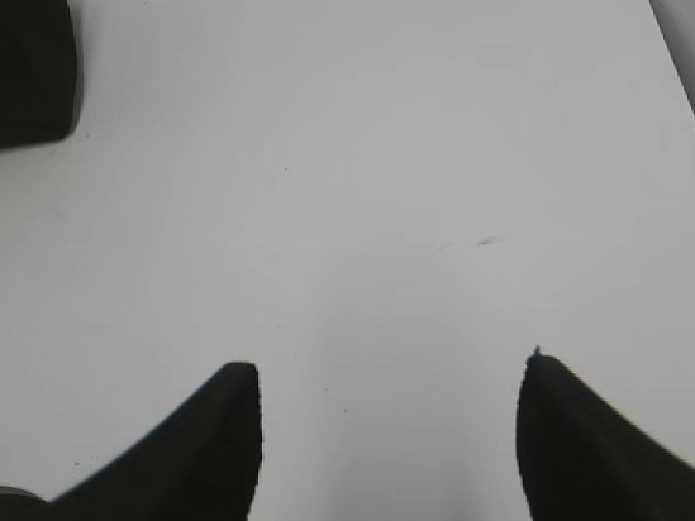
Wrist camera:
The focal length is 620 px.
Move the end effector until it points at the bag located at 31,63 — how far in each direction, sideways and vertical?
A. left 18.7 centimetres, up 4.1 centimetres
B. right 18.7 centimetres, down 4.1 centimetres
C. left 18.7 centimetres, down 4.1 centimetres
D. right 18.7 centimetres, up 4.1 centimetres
A. left 18.7 centimetres, up 4.1 centimetres
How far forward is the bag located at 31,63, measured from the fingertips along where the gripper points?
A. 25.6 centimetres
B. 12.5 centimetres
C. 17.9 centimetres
A. 25.6 centimetres
